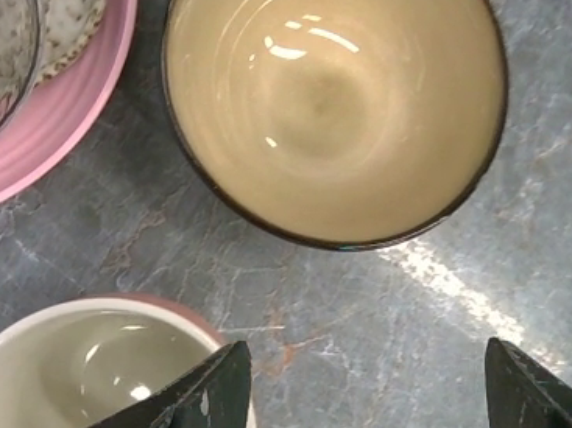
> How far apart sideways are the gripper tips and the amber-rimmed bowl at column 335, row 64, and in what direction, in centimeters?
left: 1.5 cm
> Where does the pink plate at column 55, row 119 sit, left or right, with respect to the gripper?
left
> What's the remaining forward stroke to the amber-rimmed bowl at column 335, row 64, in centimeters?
roughly 16.8 cm
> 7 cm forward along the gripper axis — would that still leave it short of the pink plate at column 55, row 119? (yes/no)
yes
